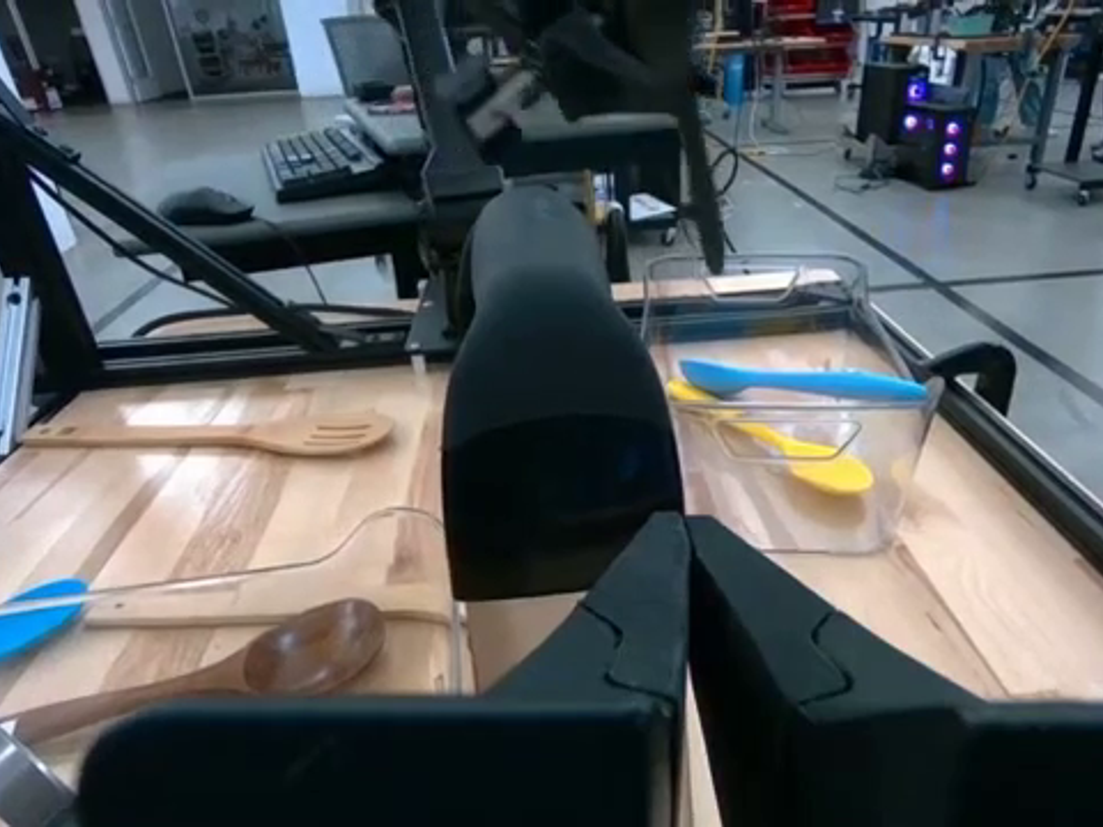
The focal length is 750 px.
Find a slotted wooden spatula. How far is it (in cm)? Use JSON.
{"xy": [334, 435], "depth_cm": 57.7}
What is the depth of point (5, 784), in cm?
27.4
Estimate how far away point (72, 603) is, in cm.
41.3
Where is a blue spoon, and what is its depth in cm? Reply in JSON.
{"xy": [722, 380], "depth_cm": 55.1}
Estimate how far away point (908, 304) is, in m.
3.015
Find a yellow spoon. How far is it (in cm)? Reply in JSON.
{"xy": [835, 474], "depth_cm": 42.4}
